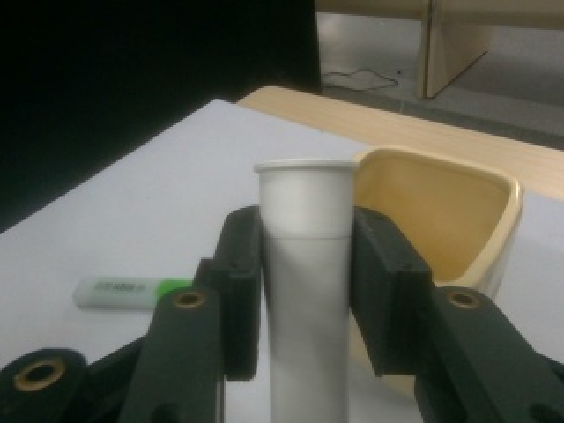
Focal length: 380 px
The camera sees the point at (141,244) at a depth of 35.9 centimeters.
Seen from the camera, the white marker at (120,293) lies at a depth of 30.4 centimeters.
In this image, the depth of the point at (275,339) is roughly 8.2 centimeters.
Seen from the camera, of the point at (467,254) and the point at (254,196) the further one is the point at (254,196).
Between the point at (249,25) and the point at (175,20), the one more in the foreground is the point at (175,20).
The point at (254,196) lies at a distance from the white marker at (120,293) of about 15.3 centimeters.
The straight-line distance between the point at (467,254) and the point at (492,36) is 231.7 centimeters.
The distance from the camera to the point at (492,36) is 206.9 centimeters.
